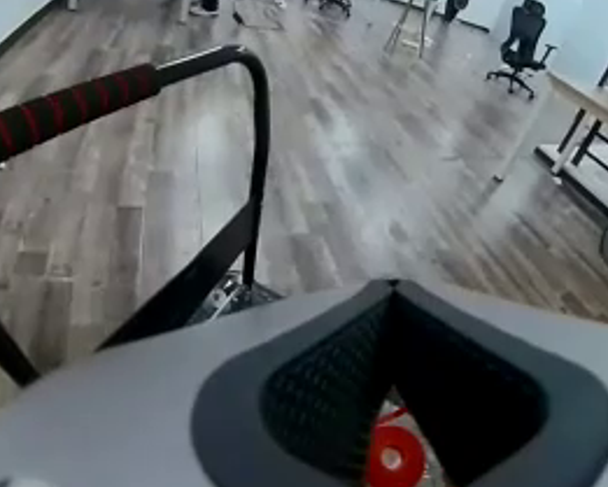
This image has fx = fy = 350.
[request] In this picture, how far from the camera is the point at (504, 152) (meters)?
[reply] Looks like 2.194 meters.
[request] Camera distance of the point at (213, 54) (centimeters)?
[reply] The camera is 41.7 centimeters from the point at (213, 54).
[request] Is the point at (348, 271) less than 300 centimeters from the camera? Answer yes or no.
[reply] Yes
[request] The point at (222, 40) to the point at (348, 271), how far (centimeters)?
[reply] They're about 208.3 centimeters apart.
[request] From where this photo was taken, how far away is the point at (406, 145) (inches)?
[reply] 77.3 inches or so.
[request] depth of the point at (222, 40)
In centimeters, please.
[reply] I'd say 237.4 centimeters.
